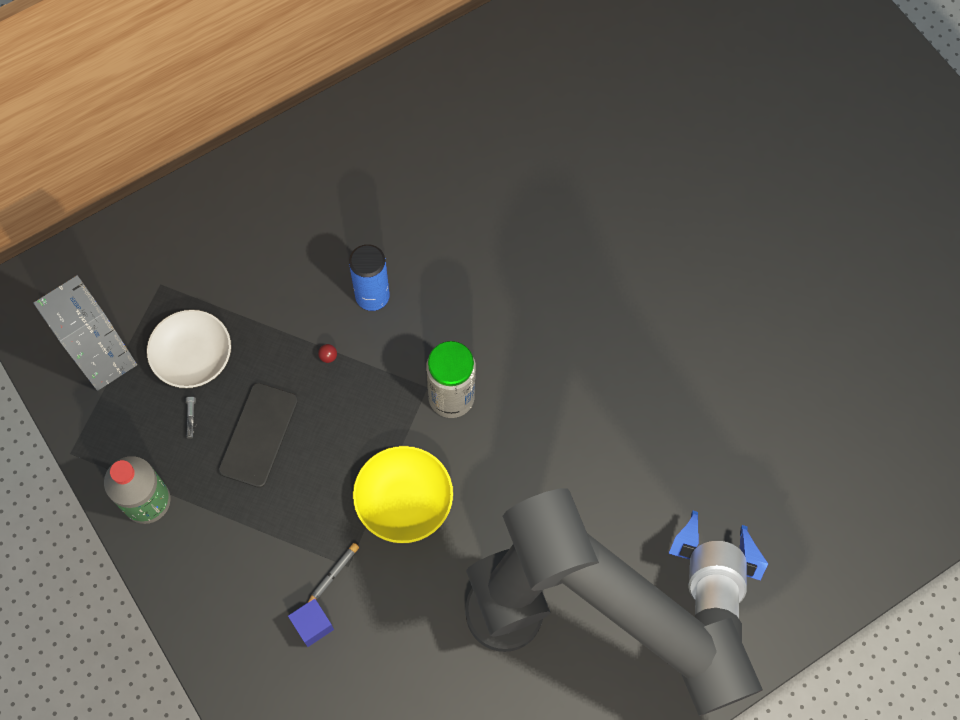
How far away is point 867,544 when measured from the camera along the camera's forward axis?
6.394 feet

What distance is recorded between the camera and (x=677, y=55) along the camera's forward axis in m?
2.24

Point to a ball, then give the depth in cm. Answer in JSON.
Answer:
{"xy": [327, 353], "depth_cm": 201.0}

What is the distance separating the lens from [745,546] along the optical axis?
71.01 inches

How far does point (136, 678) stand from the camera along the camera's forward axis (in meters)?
2.70

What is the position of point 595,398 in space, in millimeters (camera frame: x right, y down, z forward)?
(174, 58, 2021)

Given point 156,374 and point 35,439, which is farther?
point 35,439

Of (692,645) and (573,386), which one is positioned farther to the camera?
(573,386)

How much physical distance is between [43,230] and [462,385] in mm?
769

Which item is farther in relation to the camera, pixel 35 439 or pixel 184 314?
pixel 35 439

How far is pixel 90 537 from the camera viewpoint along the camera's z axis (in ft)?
9.19

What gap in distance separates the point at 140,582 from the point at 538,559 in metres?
0.69

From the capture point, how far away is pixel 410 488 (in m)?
1.96

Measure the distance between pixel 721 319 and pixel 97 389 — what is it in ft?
3.13

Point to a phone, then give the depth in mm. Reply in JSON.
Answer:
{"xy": [258, 435], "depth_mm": 1984}

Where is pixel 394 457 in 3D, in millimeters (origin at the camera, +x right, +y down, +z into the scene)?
(-125, 143, 1962)

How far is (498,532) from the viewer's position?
1.95 meters

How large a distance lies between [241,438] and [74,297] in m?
0.32

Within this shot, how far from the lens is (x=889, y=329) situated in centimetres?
206.9
